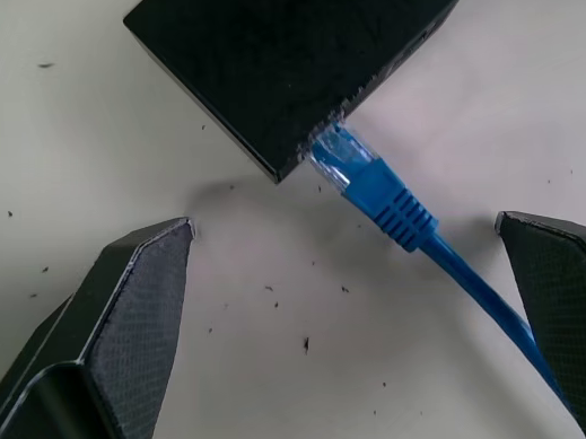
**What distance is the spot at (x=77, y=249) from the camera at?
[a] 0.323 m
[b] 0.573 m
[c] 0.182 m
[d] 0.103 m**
d

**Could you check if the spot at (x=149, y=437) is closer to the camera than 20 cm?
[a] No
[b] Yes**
b

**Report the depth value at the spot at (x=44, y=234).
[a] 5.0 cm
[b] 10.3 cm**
b

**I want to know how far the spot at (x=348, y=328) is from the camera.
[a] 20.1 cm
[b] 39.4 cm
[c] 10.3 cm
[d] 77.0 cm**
c

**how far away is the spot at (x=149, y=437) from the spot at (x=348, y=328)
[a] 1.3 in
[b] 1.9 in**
b

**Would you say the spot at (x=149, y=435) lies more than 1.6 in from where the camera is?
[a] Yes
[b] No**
a

